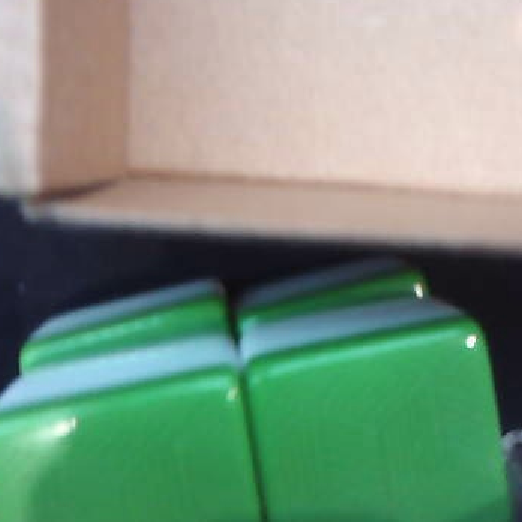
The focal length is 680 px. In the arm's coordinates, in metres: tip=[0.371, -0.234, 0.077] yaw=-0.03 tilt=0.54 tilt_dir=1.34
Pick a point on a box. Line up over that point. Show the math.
Box: at (456, 41)
Going straight down, the gripper lands at: (237, 469)
Gap right in the image ≈ 0.041 m
Gap up in the image ≈ 0.070 m
Image right, in the arm's axes = (cos(yaw), sin(yaw)) = (cos(-0.03), sin(-0.03)) = (1.000, -0.030)
Image up, in the arm's axes = (-sin(yaw), cos(yaw)) = (0.030, 1.000)
Move = gap right × image right + gap up × image up = 0.041 × (1.000, -0.030) + 0.070 × (0.030, 1.000) = (0.043, 0.069) m
New position = tip + move = (0.371, -0.234) + (0.043, 0.069) = (0.414, -0.165) m
Length of the move = √(0.043² + 0.069²) = 0.081 m
Lined up before the move (within 0.02 m)? 0.081 ≥ 0.02, so no
